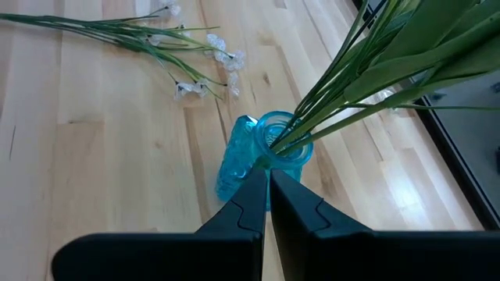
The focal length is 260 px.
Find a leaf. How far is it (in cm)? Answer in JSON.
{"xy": [431, 23], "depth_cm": 9.9}
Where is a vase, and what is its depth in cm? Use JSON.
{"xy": [252, 133], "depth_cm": 19.5}
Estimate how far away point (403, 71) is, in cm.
10.9
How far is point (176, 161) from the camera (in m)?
0.28
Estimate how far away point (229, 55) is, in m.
0.37
